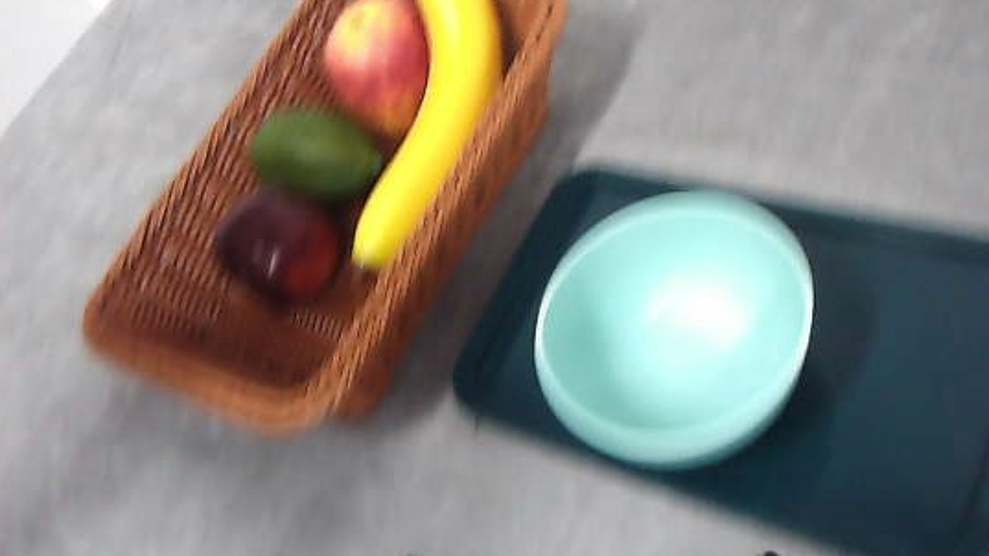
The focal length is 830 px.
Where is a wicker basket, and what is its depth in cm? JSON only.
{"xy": [175, 323], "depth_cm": 49.7}
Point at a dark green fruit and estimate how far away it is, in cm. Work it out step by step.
Location: (317, 151)
Endpoints: (303, 194), (333, 109)
Span in the image = √((333 - 303)² + (194 - 109)²) = 90 px
Real span ≈ 5.3 cm
Distance = focal length · real span / span in the image = 830 · 5.3 / 90 = 48.9 cm
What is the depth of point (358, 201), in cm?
50.9
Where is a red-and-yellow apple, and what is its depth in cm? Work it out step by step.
Location: (378, 59)
Endpoints: (328, 81), (427, 51)
Span in the image = √((427 - 328)² + (81 - 51)²) = 103 px
Real span ≈ 6.3 cm
Distance = focal length · real span / span in the image = 830 · 6.3 / 103 = 50.8 cm
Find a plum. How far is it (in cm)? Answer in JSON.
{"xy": [286, 245], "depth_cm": 45.7}
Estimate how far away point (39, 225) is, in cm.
62.7
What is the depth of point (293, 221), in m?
0.46
